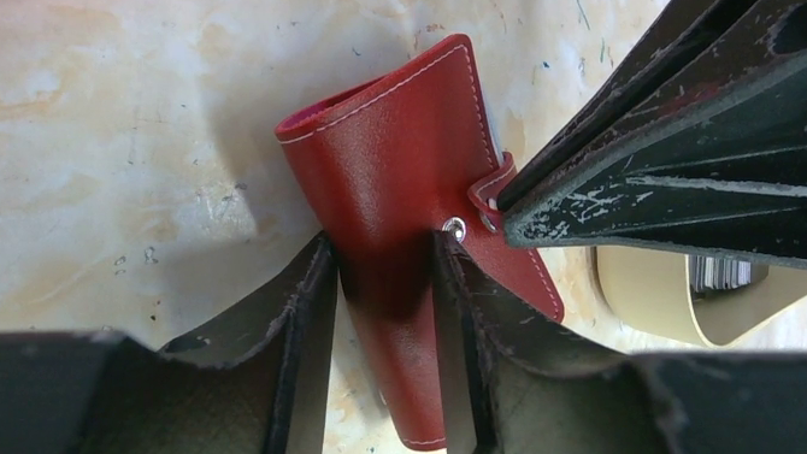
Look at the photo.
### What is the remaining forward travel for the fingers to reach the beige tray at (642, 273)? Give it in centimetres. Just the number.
2.5

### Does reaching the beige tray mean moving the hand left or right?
right

